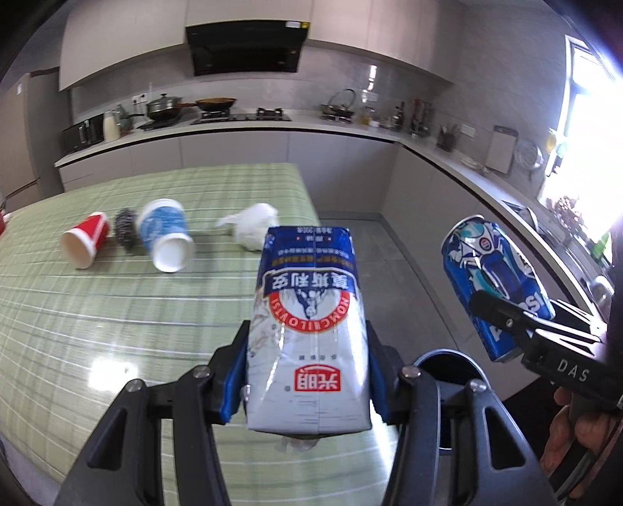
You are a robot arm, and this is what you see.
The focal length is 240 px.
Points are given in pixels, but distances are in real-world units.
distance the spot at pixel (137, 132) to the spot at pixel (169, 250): 187 centimetres.
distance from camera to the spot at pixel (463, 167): 124 centimetres.
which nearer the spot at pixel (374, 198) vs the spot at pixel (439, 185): The spot at pixel (439, 185).
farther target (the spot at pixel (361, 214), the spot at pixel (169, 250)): The spot at pixel (361, 214).
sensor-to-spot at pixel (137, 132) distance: 130 centimetres.
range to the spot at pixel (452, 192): 115 centimetres.
